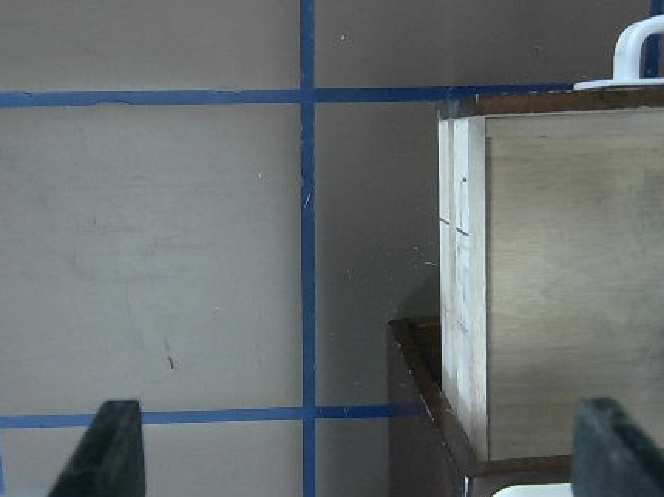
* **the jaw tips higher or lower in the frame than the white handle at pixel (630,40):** lower
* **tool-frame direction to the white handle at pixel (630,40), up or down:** up
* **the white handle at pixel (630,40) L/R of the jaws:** right
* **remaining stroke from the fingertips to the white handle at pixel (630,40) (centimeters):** 21.3
